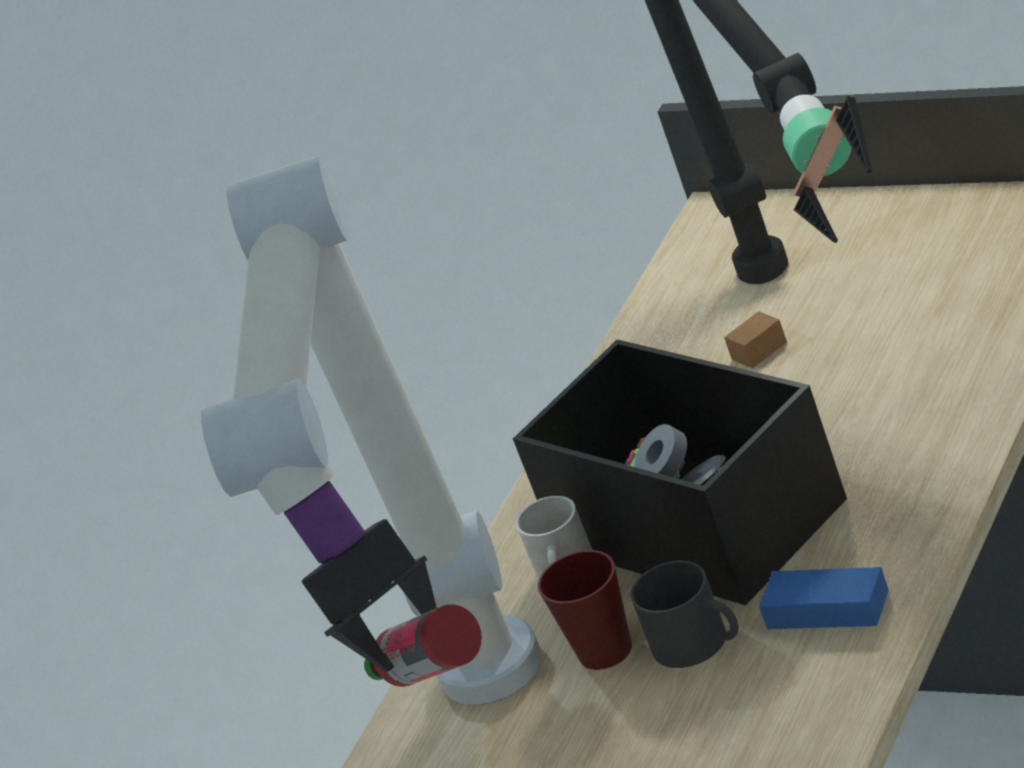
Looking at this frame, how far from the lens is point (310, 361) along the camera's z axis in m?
6.228

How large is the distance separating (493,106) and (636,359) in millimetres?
2988

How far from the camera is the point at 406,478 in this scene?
352.4 cm

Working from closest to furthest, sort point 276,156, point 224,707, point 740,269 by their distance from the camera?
1. point 740,269
2. point 224,707
3. point 276,156

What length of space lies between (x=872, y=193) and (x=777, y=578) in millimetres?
828

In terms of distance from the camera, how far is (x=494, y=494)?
5.677 metres

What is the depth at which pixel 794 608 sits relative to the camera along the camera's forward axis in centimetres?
361.0

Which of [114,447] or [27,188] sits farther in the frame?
[27,188]

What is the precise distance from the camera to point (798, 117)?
3709 millimetres

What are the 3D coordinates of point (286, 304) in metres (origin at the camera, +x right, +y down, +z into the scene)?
(-0.226, -0.080, 3.253)

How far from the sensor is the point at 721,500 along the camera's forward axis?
142.69 inches

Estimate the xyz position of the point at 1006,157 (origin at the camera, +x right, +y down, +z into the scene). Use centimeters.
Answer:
(64.2, -29.4, 420.3)

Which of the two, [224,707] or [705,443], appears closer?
[705,443]

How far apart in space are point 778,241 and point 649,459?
1.807 ft

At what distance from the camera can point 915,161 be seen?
426.7 centimetres

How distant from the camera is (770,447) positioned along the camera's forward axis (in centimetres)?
367.0

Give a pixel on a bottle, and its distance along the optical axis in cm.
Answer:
[428,645], 316.7 cm

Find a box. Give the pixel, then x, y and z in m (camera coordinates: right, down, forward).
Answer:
(755, 339), at (0.305, -0.056, 4.056)

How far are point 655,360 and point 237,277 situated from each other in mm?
2818
